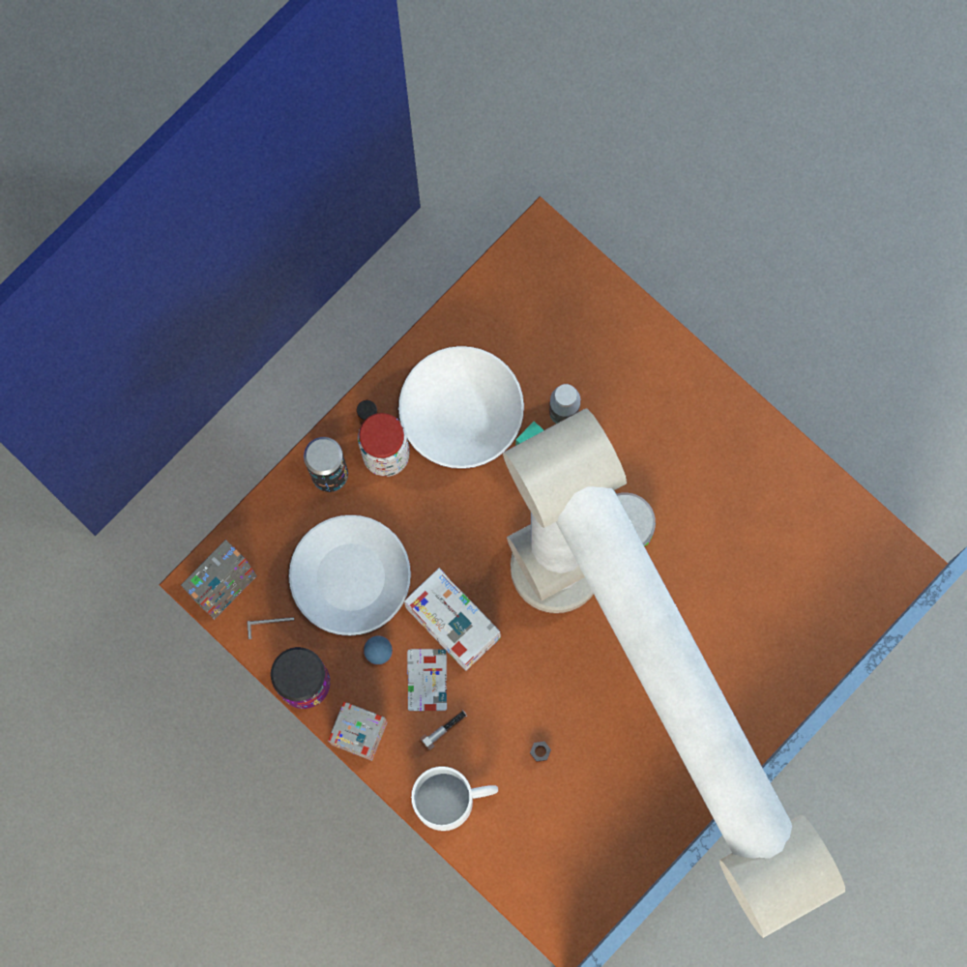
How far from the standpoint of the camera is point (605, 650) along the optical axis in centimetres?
330.5

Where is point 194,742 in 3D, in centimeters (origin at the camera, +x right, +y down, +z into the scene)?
(-48.7, 43.6, 397.3)

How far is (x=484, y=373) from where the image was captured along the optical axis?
11.041 ft

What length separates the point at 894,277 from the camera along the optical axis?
411.7 centimetres

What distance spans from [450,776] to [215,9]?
1638 millimetres

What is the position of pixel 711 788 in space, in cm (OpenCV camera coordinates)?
(25.5, 34.2, 263.8)

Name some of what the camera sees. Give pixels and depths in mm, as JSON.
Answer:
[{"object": "mug", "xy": [445, 798], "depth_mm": 3263}, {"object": "bolt", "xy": [441, 731], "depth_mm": 3270}]

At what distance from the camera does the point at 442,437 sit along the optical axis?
3.36 meters

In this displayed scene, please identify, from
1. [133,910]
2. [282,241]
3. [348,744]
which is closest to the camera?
[348,744]

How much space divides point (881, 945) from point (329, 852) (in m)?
0.93

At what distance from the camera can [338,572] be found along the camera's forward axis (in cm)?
332.5

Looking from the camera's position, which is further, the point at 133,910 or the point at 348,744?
the point at 133,910

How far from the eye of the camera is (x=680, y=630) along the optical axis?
2643 millimetres

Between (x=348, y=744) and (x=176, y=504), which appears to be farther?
(x=176, y=504)

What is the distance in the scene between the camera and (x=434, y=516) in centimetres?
334.3

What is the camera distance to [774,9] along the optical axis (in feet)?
13.83

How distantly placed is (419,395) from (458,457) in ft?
0.35

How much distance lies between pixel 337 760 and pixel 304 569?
2.409 feet
